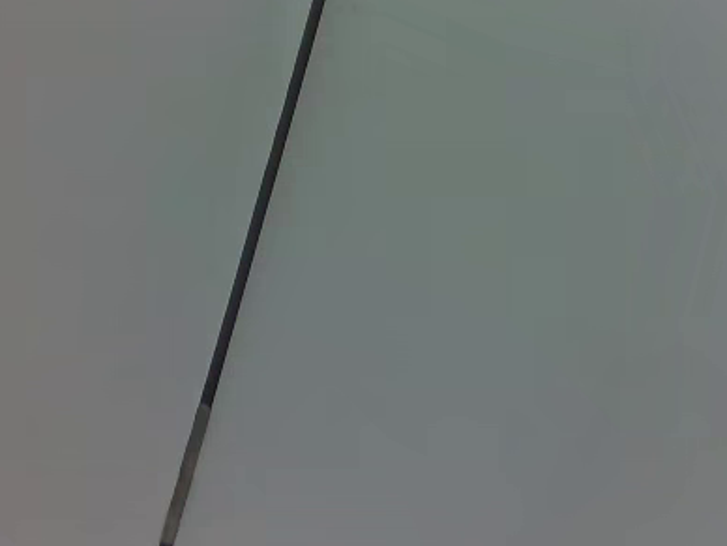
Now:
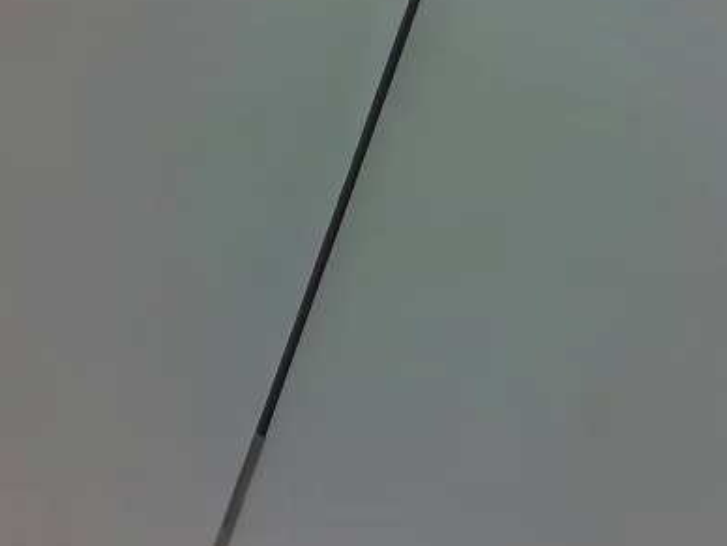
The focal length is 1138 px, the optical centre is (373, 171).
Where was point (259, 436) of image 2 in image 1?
[205, 405]
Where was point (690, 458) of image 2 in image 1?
[684, 394]
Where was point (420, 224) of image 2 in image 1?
[368, 158]
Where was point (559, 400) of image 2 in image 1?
[536, 342]
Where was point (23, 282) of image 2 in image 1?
out of view
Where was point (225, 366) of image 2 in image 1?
[159, 334]
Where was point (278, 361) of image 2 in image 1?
[219, 323]
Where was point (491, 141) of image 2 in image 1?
[441, 60]
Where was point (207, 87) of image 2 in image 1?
[113, 20]
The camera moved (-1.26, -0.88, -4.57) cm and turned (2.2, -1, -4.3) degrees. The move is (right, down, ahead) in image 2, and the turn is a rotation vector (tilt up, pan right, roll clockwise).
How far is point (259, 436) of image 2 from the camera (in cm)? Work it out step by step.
In image 1: (205, 405)
Lens distortion: small
Corrected for the turn = (205, 405) rotated by (-2.2, 1, 4.3) degrees = (205, 438)
Disparity in x = 205 − 259 = -54 px
Pixels from centre = 205 − 373 = -168 px
Depth = (focal length × move right − pixels from centre × move ahead) / disparity = (1138 × (-1.26) − (-168) × (-4.57)) / (-54) = (-1433.88 − 767.76) / (-54) = -2201.64 / (-54) = 40.8 cm
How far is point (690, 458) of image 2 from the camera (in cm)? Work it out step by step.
In image 1: (684, 394)
Lens distortion: small
Corrected for the turn = (684, 394) rotated by (-2.2, 1, 4.3) degrees = (689, 465)
Disparity in y = 465 − 458 = 7 px, too small to triangulate
Depth ≈ 41.4 cm
